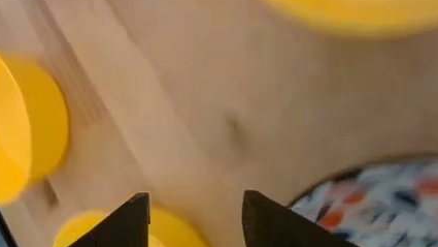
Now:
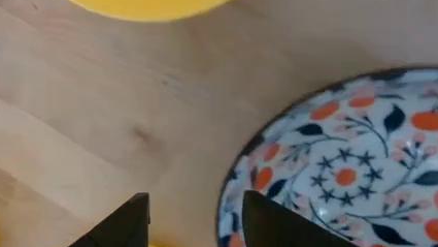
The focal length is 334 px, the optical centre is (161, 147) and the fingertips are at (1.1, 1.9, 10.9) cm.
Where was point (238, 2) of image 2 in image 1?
[392, 43]
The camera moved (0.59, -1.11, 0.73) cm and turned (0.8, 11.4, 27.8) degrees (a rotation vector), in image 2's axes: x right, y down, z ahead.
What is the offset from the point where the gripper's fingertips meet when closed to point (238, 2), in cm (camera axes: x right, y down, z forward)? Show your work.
In image 1: (392, 43)
Lens distortion: small, but the point shifts too little to triangulate reliably
Depth ≈ 14.9 cm
Right of the camera = (x - centre x) · depth / focal length = (238 - 161) · 14.9 / 334 = 3.4 cm
Down from the camera = (y - centre y) · depth / focal length = (2 - 147) · 14.9 / 334 = -6.5 cm
From the fingertips = (right, down, depth) - fingertips = (3.4, -6.5, 14.9) - (1.1, 1.9, 10.9) = (2.3, -8.4, 4.0) cm
Between the fingers? no
